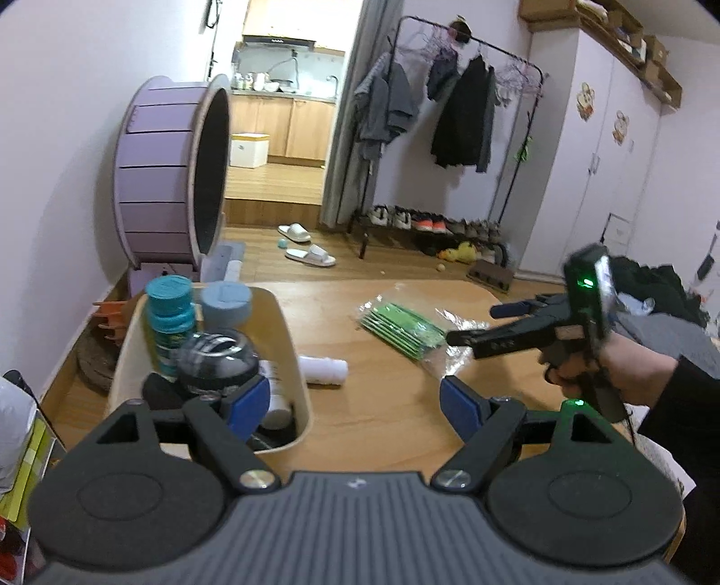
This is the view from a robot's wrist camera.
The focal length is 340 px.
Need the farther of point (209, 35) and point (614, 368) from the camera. Point (209, 35)
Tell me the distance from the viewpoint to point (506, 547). 41 millimetres
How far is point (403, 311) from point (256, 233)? 1706 millimetres
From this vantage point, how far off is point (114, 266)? 1090 millimetres
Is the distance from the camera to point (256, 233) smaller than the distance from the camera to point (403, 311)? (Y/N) N
